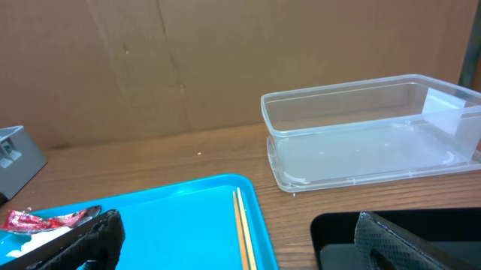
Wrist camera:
1. Sideways move to line up with the tub at [368, 131], please. [inches]
Estimate: 7.0 in right.
2. is the wrapper at [40, 221] on the gripper's right side
No
3. wrist cam: the black tray at [338, 232] above or below the jaws' center line, how far
[inches]
Approximately 5.8 in down.
4. Advance the TCP 5.1 in along its approach direction: would it remain short of the wrapper at [40, 221]?
Yes
5. would 3 in of forward travel leave the gripper short of the chopsticks at [240, 217]
Yes
6. If the gripper moves 2.2 in in the direction it points, is it still short of the black tray at [338, 232], or not?
Yes
7. Along the approach axis, how far is the tub at [368, 131] ahead of the jaws (inches)?
Around 9.3 in to go.
